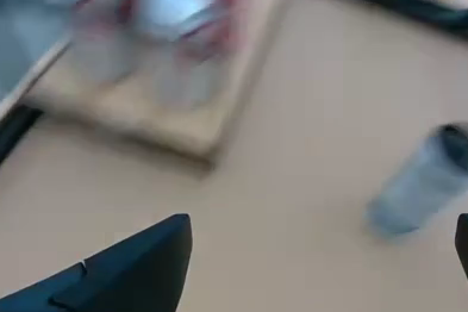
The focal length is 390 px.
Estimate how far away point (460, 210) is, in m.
0.494
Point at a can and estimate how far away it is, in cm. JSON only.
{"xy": [443, 168], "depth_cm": 31.8}
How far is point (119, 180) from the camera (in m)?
0.393
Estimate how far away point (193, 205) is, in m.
0.399
